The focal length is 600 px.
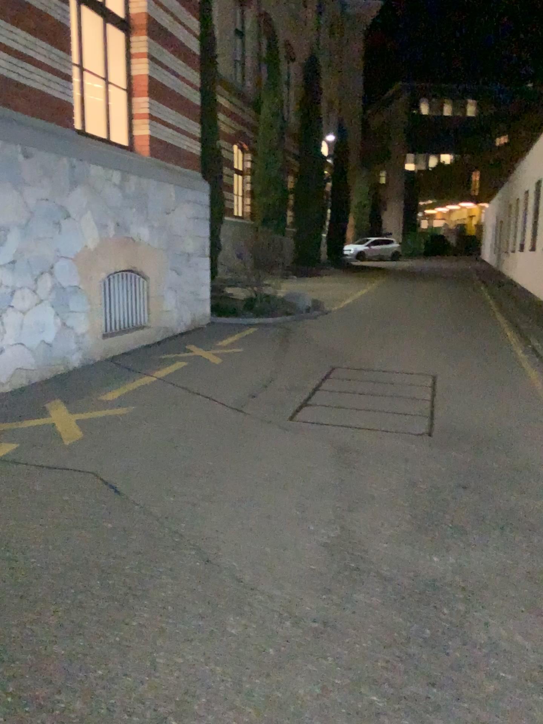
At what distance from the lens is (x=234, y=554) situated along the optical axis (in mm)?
2924

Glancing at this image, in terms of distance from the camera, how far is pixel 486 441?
14.8ft

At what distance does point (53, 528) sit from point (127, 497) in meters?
0.48

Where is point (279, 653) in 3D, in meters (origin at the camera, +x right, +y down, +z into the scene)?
(0.04, 1.12, 2.24)

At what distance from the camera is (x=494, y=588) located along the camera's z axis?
8.83 ft

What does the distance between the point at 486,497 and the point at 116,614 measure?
7.41 feet

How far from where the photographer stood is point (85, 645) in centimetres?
226

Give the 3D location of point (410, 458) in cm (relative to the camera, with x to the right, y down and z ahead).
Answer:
(98, 73, 422)

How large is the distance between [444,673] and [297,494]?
155 centimetres

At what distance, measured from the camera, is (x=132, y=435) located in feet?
14.9

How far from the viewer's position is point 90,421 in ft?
16.0

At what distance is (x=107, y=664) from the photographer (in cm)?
216

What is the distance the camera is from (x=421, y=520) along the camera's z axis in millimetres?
3309

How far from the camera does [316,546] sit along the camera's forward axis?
9.91 feet

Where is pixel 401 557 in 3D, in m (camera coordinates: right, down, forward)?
(0.64, 0.99, 2.93)

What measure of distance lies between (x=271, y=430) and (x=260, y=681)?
2.72 meters

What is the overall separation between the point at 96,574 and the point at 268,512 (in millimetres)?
1030
